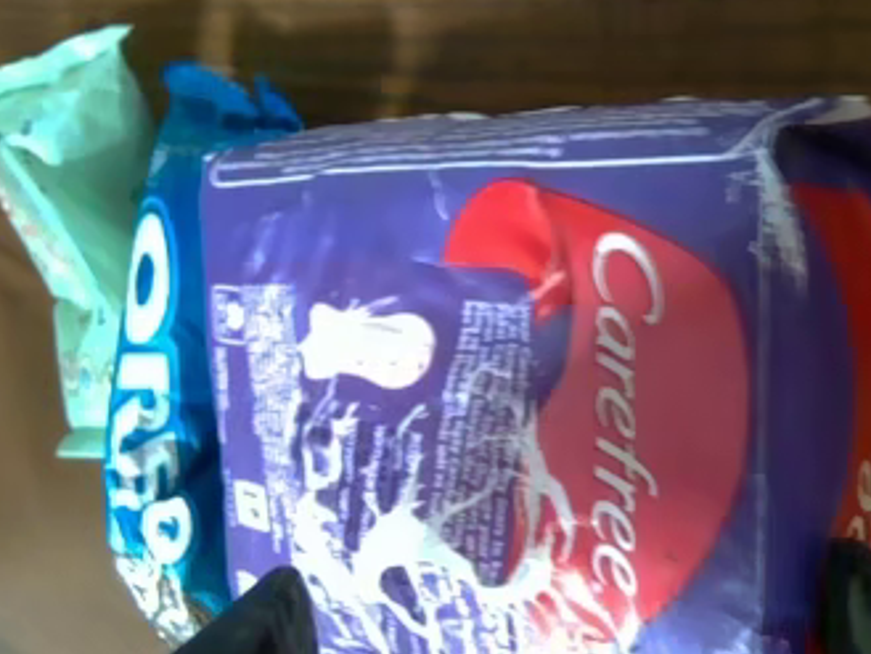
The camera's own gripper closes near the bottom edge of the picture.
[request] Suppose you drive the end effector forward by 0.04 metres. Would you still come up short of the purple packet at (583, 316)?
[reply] no
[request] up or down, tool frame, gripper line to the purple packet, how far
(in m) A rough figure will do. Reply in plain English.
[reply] Go 0.03 metres up.
